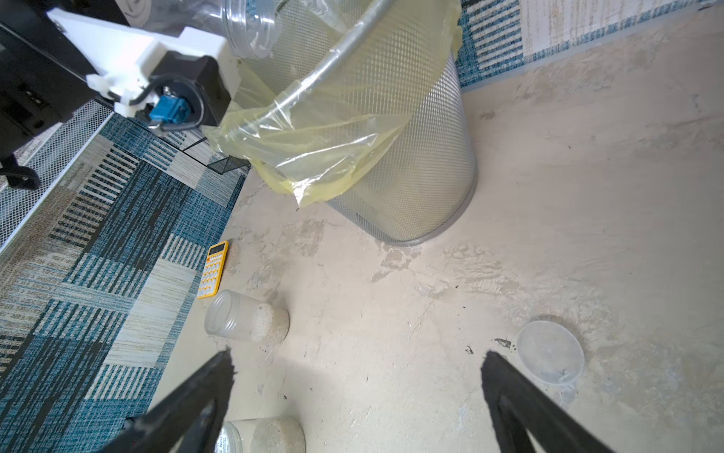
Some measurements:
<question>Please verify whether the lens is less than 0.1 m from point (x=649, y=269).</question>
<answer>No</answer>
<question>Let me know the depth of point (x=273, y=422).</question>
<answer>0.351 m, roughly.</answer>
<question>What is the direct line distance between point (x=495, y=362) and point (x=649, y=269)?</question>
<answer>Best guess: 0.282 m.</answer>
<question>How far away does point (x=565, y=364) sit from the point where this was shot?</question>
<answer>I'd estimate 0.247 m.</answer>
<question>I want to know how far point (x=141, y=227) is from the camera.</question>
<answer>It's about 0.684 m away.</answer>
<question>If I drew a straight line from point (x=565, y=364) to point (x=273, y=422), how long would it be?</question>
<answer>Just about 0.359 m.</answer>
